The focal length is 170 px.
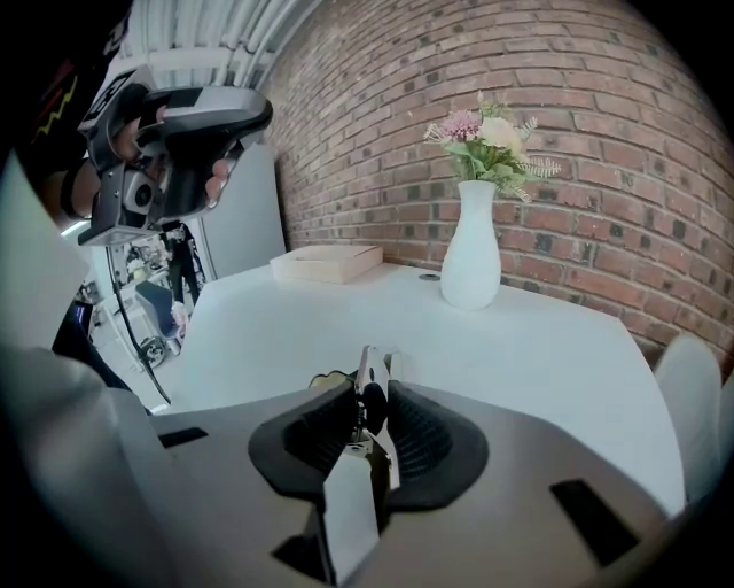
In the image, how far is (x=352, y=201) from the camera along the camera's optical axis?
68.3cm

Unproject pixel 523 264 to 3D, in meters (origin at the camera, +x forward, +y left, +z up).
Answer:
(0.345, -0.382, 0.078)

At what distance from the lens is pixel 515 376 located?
150mm

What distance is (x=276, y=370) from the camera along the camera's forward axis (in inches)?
7.55

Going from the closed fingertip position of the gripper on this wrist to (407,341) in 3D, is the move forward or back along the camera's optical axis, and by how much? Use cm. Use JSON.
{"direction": "forward", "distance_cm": 12.3}

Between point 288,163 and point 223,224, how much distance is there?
0.595m

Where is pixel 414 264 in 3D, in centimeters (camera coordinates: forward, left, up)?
(58.3, -15.4, 10.8)

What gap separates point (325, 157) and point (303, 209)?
0.376m

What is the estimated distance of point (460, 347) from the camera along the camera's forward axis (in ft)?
0.679

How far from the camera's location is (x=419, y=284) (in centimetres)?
42.4

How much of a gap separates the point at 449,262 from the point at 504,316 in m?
0.138

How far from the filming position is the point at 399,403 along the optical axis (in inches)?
3.65

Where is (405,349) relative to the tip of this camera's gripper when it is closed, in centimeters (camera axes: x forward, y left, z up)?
(10.9, -5.3, -1.6)

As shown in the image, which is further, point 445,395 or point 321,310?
point 321,310

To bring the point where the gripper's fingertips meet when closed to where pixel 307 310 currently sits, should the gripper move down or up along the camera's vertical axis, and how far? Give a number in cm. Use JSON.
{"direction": "up", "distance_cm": 2.4}

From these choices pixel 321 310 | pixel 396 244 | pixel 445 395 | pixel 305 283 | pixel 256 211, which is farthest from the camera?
pixel 256 211

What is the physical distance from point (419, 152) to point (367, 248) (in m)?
0.344

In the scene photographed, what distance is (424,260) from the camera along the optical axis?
0.548m

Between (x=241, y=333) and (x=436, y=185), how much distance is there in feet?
1.947

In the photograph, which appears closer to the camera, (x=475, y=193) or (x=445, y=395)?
(x=445, y=395)

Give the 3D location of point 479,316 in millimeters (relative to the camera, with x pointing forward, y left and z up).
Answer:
(268, -188, -35)

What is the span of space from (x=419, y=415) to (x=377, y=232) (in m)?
0.650

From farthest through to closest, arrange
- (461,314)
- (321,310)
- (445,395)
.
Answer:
1. (321,310)
2. (461,314)
3. (445,395)

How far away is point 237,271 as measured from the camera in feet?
3.374

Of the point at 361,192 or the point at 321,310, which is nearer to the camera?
the point at 321,310

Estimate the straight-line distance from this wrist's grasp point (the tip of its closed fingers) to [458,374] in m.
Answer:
0.125

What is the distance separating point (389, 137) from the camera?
459 mm
